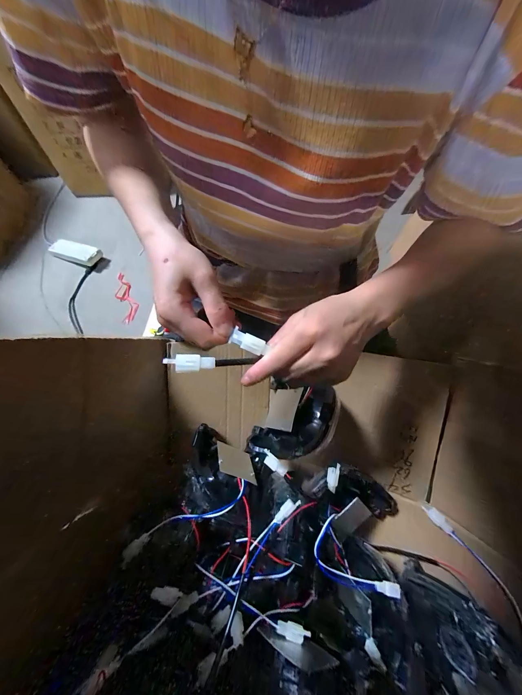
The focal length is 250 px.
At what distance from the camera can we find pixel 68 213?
1.168m

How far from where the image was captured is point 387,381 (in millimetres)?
364

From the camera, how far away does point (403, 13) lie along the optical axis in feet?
0.414

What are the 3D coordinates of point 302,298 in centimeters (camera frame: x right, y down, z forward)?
(5.5, -6.6, 34.1)

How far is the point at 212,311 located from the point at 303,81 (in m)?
0.154

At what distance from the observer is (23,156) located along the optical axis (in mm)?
1026

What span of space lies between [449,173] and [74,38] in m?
0.290

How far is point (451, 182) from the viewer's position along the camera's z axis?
205 mm

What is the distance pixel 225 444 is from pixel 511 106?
0.483 meters

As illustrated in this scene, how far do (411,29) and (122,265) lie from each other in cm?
110.0

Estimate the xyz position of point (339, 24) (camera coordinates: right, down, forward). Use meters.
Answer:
(0.042, -0.172, 0.135)

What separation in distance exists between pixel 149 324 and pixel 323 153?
627 mm

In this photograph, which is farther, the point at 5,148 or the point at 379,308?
the point at 5,148

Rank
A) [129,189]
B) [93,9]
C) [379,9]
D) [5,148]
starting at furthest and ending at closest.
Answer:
[5,148], [129,189], [93,9], [379,9]

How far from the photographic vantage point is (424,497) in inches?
14.34

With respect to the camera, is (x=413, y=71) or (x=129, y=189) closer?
(x=413, y=71)

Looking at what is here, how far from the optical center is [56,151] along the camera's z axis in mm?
1036

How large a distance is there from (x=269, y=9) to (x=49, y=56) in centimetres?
17.0

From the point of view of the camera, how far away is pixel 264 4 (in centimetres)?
13.6

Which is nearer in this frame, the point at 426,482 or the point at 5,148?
the point at 426,482

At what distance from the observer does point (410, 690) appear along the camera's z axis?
0.286m

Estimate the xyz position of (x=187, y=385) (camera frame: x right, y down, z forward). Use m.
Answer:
(-0.117, 0.061, 0.404)

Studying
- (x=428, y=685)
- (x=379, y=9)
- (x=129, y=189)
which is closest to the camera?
(x=379, y=9)
